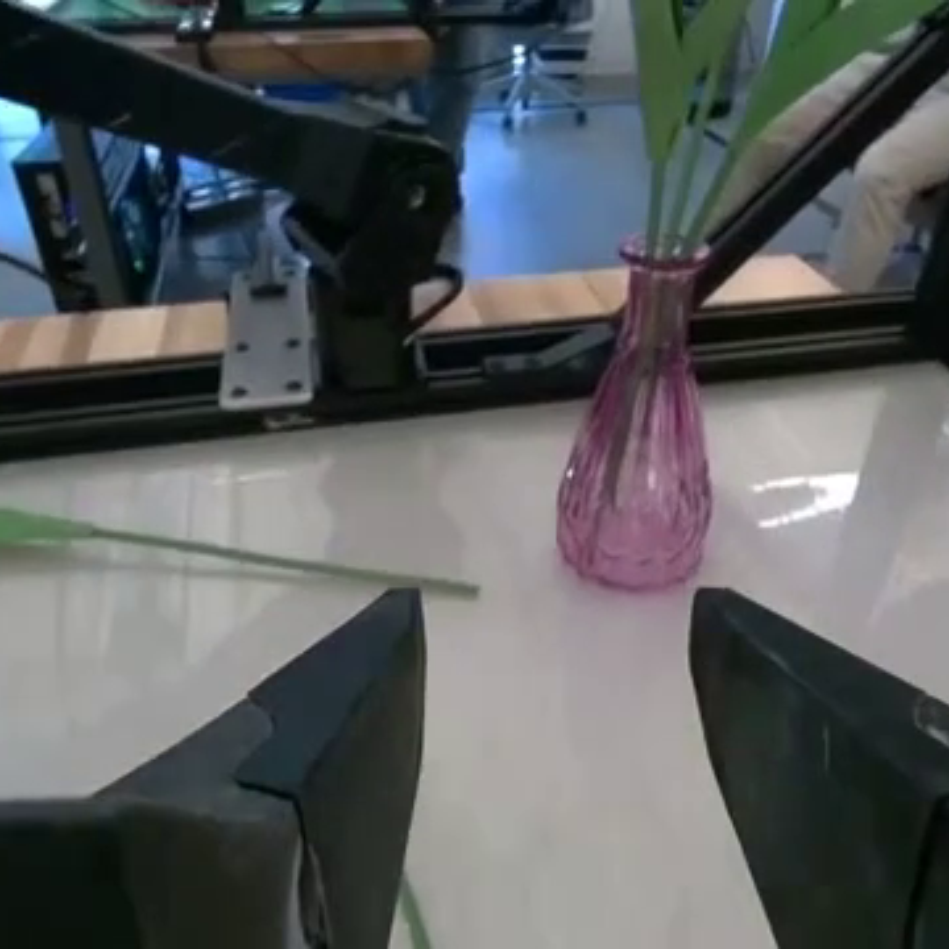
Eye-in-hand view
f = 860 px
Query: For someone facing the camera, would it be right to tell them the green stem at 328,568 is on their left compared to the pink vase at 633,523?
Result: No.
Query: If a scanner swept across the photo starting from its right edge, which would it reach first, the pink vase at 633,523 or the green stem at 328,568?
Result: The pink vase.
